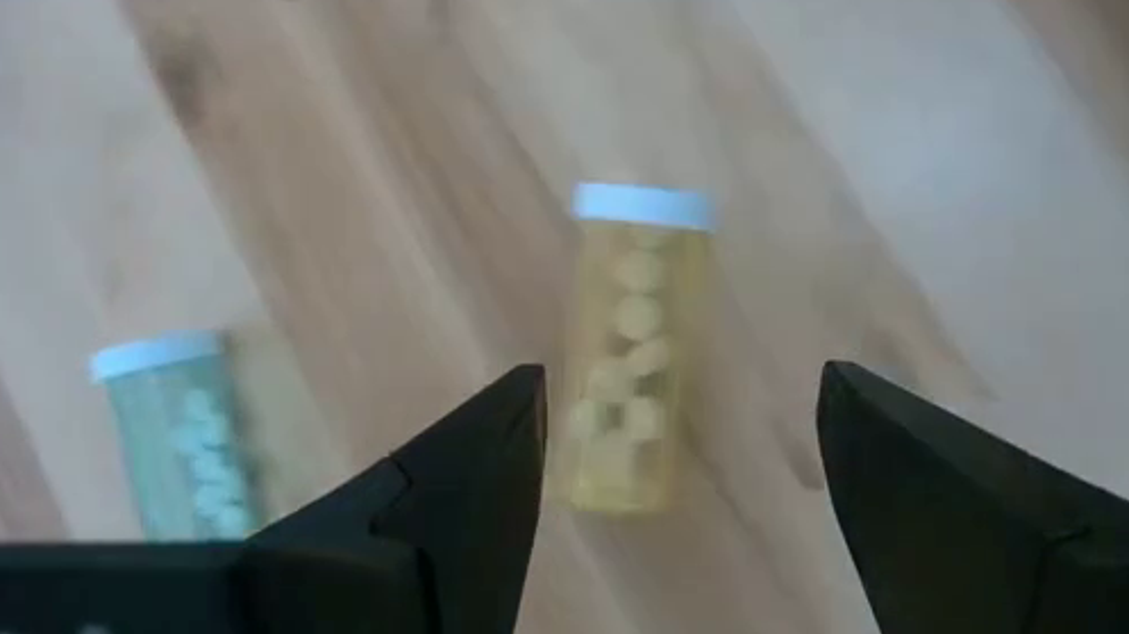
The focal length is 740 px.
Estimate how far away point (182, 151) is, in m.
0.19
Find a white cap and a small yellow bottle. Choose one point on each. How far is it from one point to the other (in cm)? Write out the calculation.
White cap: at (180, 346), depth ≈ 17.2 cm
Small yellow bottle: at (623, 391), depth ≈ 15.4 cm
Gap across the image ≈ 10.4 cm
Depth gap = 17.2 - 15.4 = 1.8 cm
Distance = √(gap across the image² + depth gap²) = √(10.4² + 1.8²) = 10.6 cm
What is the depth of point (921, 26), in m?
0.15
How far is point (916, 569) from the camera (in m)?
0.08
